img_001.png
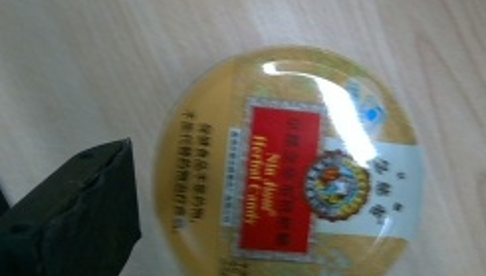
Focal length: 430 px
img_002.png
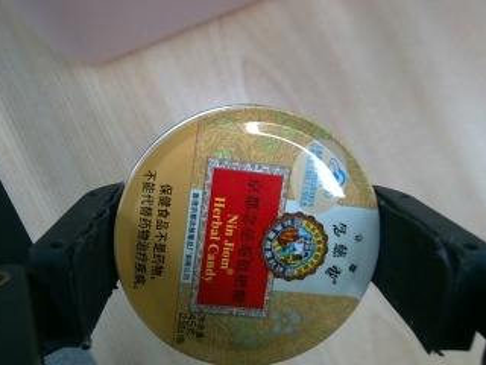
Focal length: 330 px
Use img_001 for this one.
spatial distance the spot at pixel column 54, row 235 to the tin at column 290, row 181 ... 6.0 cm
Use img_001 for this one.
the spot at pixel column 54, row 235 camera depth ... 6.5 cm
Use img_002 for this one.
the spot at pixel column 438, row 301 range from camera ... 7.1 cm
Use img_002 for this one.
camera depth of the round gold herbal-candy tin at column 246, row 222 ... 7.8 cm
